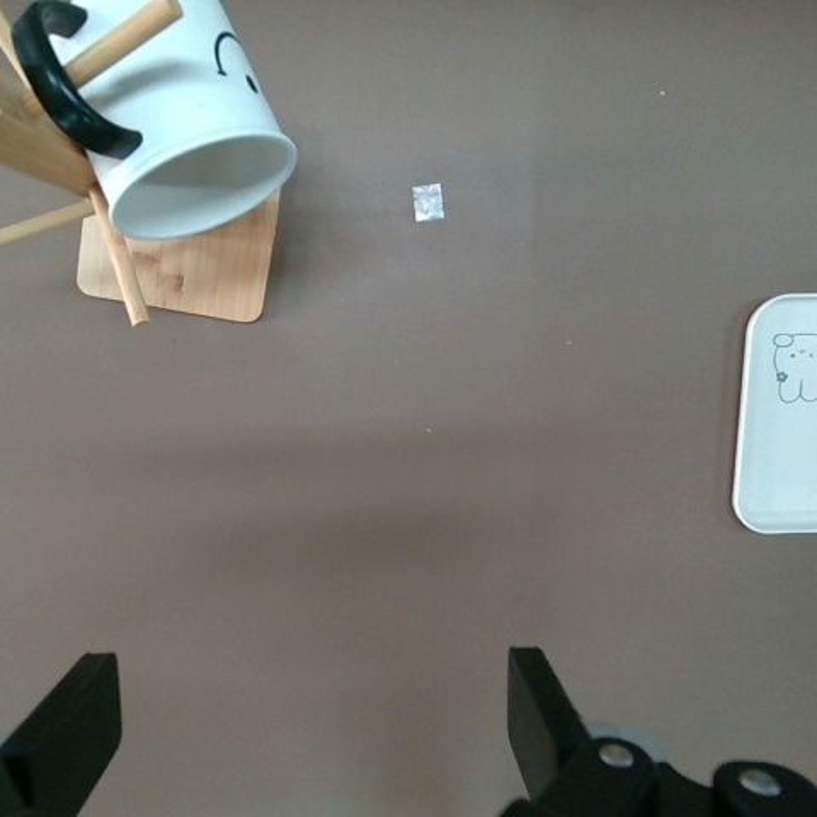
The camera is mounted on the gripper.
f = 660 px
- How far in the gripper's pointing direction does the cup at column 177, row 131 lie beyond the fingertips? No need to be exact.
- I'd say 12 cm.
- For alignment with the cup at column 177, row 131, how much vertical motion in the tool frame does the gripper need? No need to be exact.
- Roughly 17 cm up.
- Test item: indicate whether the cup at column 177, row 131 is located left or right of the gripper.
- Left, no doubt.
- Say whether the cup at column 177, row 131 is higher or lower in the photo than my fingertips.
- In the photo, the cup at column 177, row 131 appears higher than the fingertips.
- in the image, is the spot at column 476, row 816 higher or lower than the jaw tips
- In the image, the spot at column 476, row 816 appears lower than the jaw tips.
